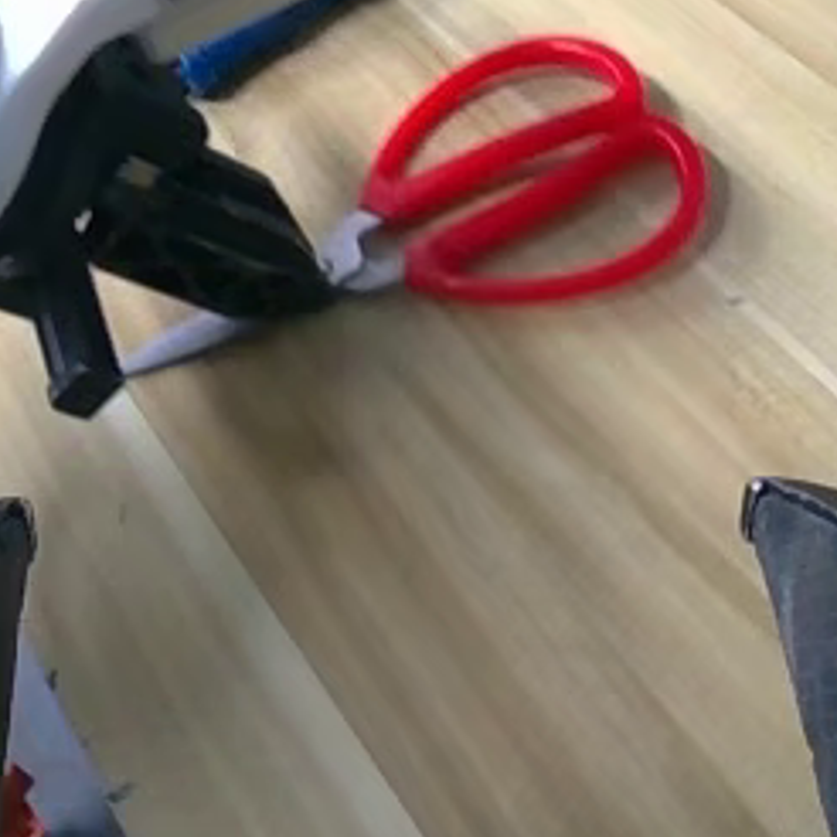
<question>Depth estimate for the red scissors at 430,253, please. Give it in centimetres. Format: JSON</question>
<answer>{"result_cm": 35.4}</answer>
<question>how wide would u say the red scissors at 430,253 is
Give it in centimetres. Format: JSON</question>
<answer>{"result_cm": 9.0}</answer>
